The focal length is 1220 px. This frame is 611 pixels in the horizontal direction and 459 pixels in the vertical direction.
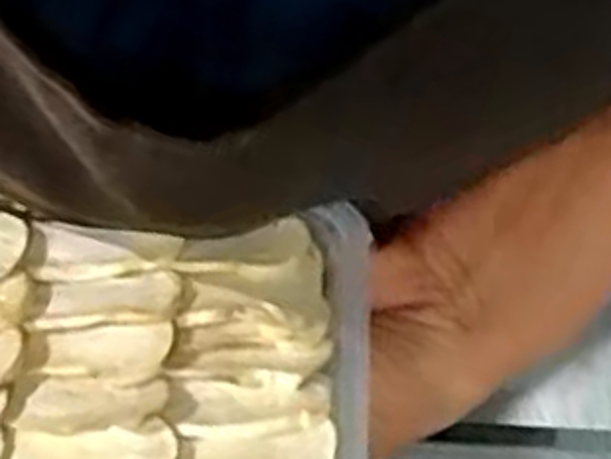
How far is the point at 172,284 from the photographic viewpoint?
355 millimetres

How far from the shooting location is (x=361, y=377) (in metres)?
0.343

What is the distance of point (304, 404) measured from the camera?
333 mm

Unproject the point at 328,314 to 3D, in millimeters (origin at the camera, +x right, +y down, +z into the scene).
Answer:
(6, 24, 351)

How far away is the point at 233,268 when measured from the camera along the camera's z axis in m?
0.357

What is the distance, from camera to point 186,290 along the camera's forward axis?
1.154 feet

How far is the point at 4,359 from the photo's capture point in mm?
334

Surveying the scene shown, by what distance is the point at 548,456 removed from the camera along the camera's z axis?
0.501m

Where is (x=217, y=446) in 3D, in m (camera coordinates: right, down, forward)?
(-0.024, 0.058, 0.328)

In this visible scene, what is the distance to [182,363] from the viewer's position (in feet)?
1.121

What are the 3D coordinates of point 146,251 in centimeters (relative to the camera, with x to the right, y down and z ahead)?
(-4.7, 0.6, 35.7)

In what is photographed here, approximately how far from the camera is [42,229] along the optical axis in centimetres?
36.0
